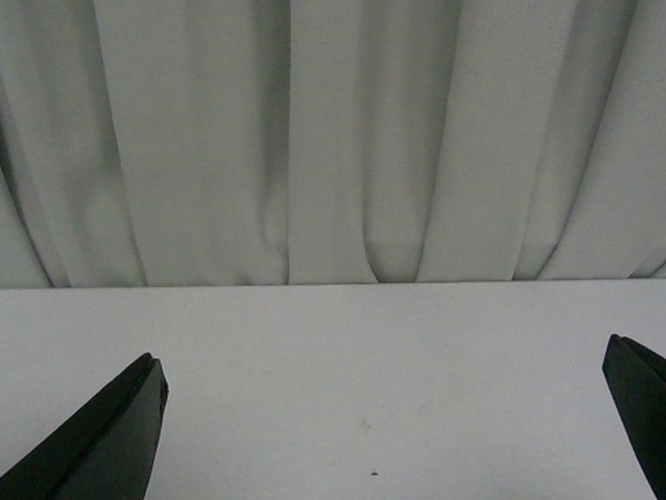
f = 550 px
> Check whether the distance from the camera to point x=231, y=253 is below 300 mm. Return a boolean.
false
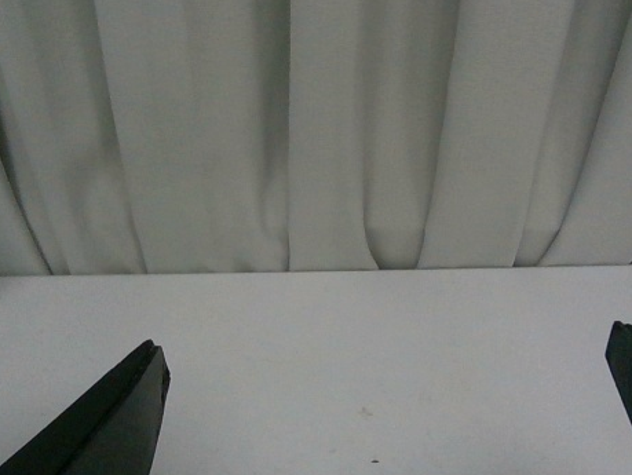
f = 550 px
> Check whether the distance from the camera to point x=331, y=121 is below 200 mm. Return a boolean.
false
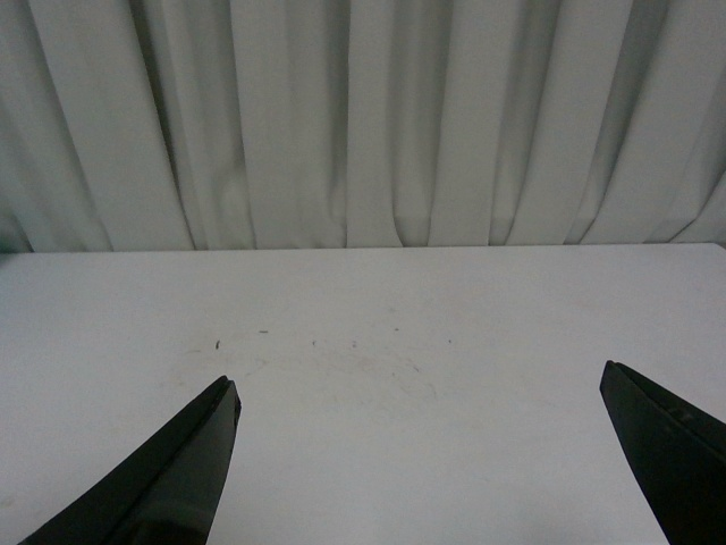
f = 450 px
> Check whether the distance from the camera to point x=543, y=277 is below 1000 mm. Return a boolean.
true
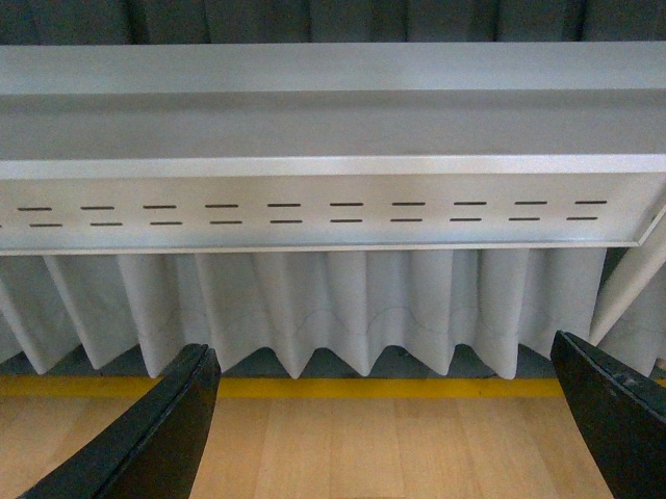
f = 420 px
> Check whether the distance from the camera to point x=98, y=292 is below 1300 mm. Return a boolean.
true
